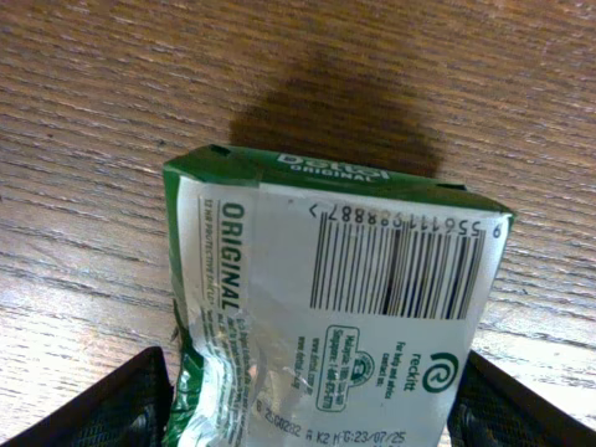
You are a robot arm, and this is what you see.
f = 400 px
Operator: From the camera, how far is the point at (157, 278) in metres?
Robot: 0.097 meters
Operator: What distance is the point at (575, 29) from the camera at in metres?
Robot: 0.075 meters
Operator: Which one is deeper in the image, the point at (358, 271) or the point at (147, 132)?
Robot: The point at (147, 132)
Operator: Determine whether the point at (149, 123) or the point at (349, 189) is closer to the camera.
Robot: The point at (349, 189)
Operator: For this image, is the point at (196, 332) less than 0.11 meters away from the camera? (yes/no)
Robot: Yes
